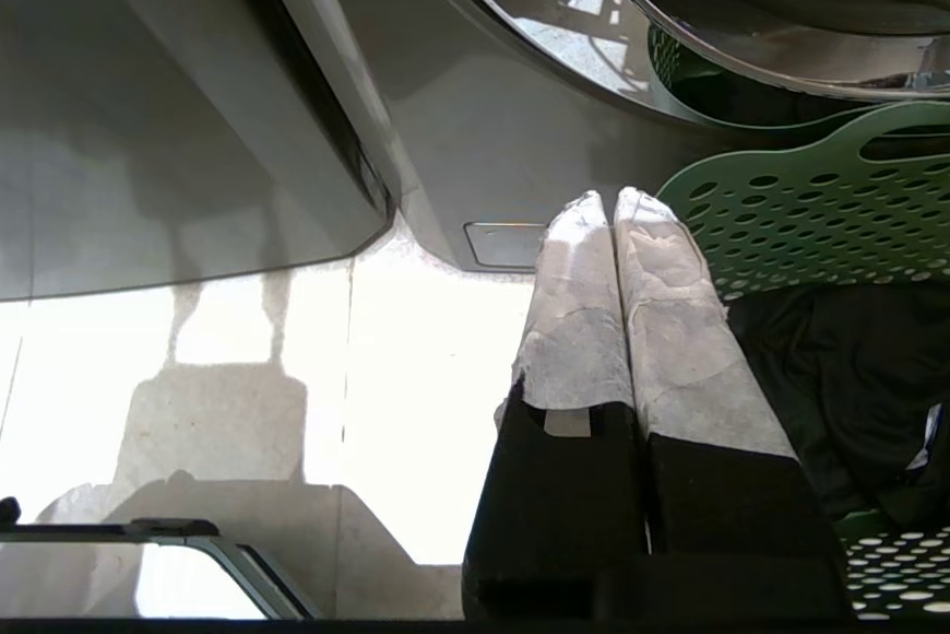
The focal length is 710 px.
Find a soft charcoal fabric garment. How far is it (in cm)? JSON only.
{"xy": [867, 353], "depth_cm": 60.1}
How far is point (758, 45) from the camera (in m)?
0.344
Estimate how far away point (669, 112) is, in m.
0.406
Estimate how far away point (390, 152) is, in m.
0.488
